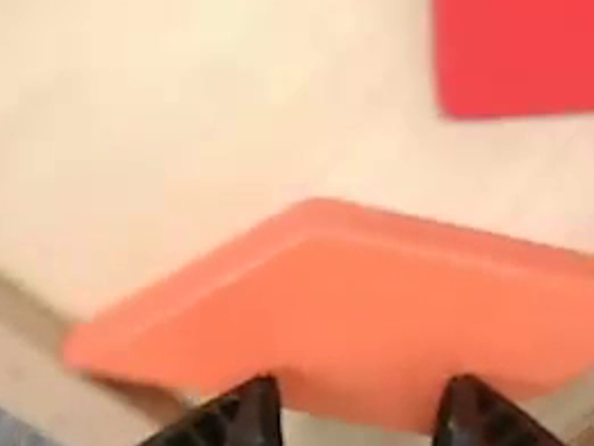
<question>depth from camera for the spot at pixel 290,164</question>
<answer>0.127 m</answer>
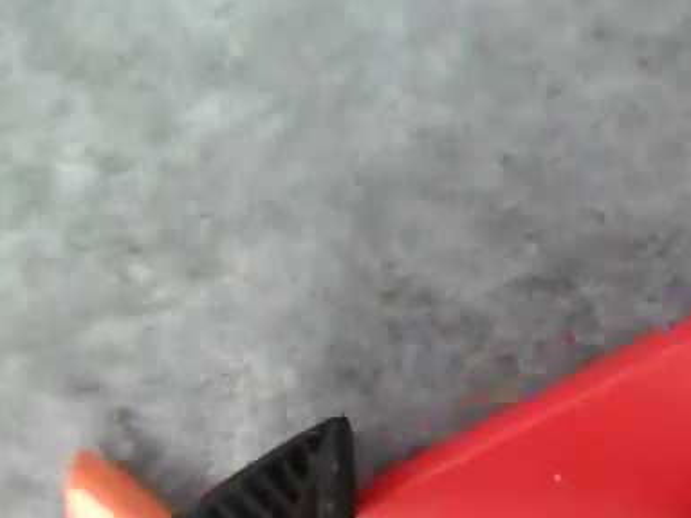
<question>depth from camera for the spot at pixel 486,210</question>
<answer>0.111 m</answer>
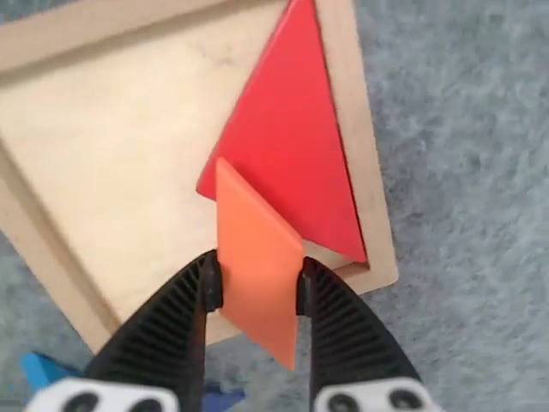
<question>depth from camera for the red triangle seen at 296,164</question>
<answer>0.140 m</answer>
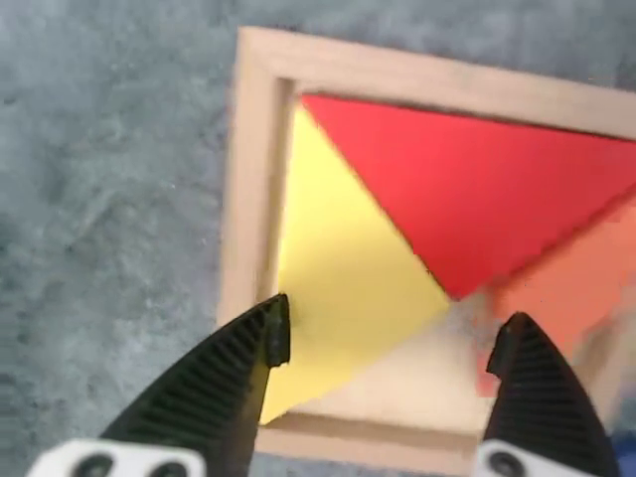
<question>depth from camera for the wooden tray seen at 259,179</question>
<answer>0.118 m</answer>
